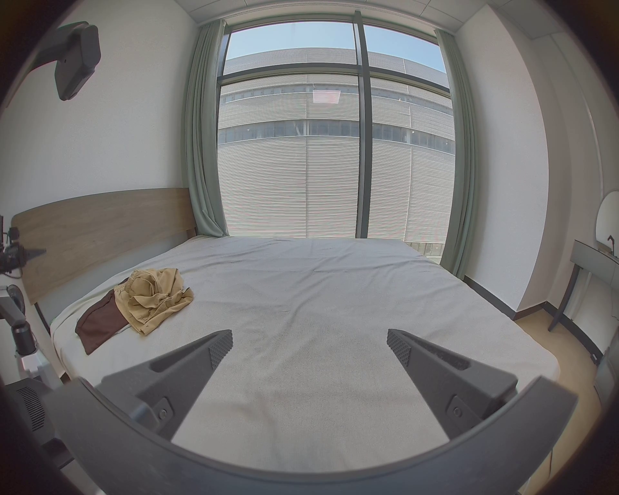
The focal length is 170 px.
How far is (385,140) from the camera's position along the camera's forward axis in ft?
4.031

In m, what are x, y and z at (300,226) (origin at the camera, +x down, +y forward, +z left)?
(-0.202, 1.566, 0.072)

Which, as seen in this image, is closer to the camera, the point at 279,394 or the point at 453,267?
the point at 279,394

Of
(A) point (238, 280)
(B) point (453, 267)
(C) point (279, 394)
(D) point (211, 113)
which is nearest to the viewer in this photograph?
(C) point (279, 394)

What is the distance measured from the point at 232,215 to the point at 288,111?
1.113m

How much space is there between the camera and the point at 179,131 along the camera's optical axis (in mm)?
1134

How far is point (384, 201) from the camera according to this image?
1377 millimetres

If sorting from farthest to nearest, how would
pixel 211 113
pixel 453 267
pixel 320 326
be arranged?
pixel 453 267
pixel 211 113
pixel 320 326

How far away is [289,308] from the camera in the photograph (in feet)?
1.768

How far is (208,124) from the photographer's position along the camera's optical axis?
113.2 cm

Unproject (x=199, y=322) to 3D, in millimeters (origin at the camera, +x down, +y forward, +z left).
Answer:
(238, 445, 345)

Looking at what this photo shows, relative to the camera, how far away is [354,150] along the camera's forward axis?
4.484 ft

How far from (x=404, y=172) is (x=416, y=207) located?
348 mm

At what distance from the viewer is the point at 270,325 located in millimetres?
457

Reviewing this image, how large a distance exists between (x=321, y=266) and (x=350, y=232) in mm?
835

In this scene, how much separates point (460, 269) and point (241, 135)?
8.080 ft

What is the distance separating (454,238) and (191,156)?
2523 millimetres

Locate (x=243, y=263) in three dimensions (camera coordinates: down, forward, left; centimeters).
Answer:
(8.7, 89.8, 36.3)

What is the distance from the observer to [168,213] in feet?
3.620

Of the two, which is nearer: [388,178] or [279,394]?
[279,394]

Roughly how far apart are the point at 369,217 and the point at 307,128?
38.72 inches

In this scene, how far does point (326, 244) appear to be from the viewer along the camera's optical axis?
125.1 centimetres
